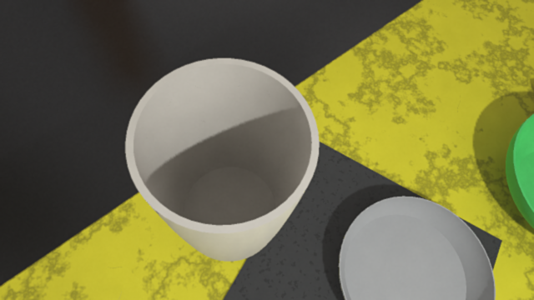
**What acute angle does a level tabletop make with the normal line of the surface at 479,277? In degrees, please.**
25

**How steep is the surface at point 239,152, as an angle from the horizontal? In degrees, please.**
87

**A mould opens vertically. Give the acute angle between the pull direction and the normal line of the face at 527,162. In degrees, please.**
0

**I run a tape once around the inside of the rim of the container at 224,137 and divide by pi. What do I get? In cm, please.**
11

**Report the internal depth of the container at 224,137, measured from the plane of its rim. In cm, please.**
18

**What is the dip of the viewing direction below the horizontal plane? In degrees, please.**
67

